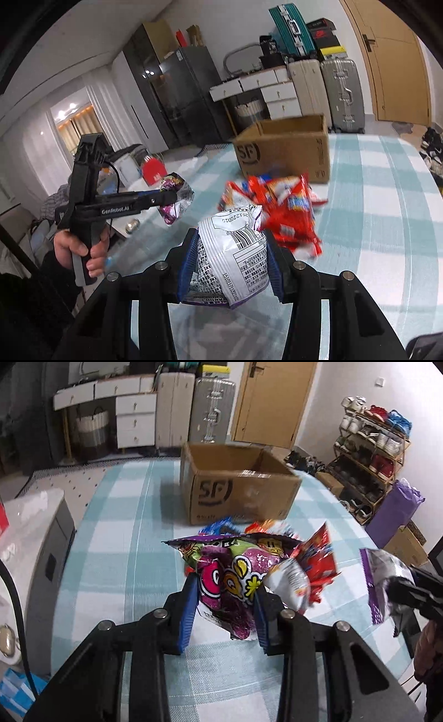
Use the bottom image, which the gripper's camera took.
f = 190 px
Question: If I'm looking through this camera, how far away is the purple candy bag near column 230, row 579 in centimeters? Digits only.
Answer: 11.3

Question: If I'm looking through this camera, how far away is the table near column 108, row 558 in centimeters? Digits only.
Answer: 29.1

Question: If I'm looking through this camera, how far away is the open cardboard box near column 239, row 488 in centimeters? Digits only.
Answer: 34.1

Question: If I'm looking through this camera, how far away is the surface at column 286, row 647 in centimeters? Digits only.
Answer: 6.3

